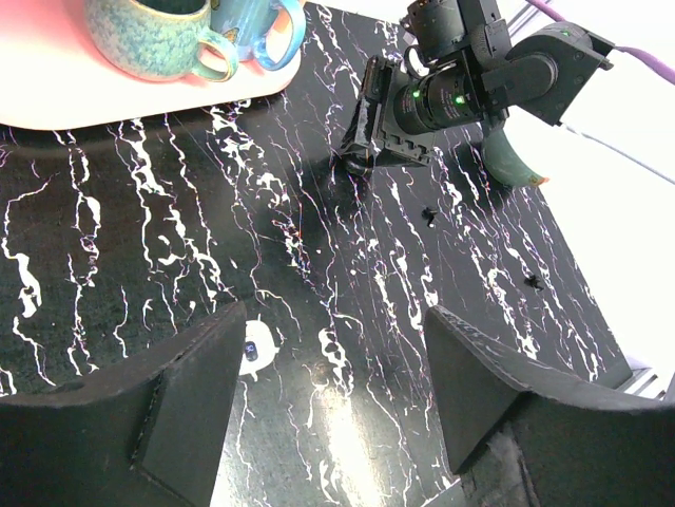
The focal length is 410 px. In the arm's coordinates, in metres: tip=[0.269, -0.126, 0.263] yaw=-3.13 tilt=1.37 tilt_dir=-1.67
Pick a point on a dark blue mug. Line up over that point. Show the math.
Dark blue mug: at (245, 21)
Spot straight below the gripper: (187, 398)
Gap right in the picture ≈ -0.025 m (as if seen from straight overhead; perspective puts the point's pixel right of the landing spot)
Gap up in the picture ≈ 0.360 m
Picture right, in the arm's axes = (cos(yaw), sin(yaw)) = (cos(-3.13), sin(-3.13)) = (-1.000, -0.012)
Picture up, in the arm's axes = (-sin(yaw), cos(yaw)) = (0.012, -1.000)
Move = gap right × picture right + gap up × picture up = -0.025 × (-1.000, -0.012) + 0.360 × (0.012, -1.000) = (0.029, -0.360) m
New position = tip + move = (0.269, -0.126) + (0.029, -0.360) = (0.298, -0.486) m
Distance to move = √(0.029² + (-0.360)²) = 0.361 m
Lined up before moving (within 0.02 m)? 0.361 ≥ 0.02, so no
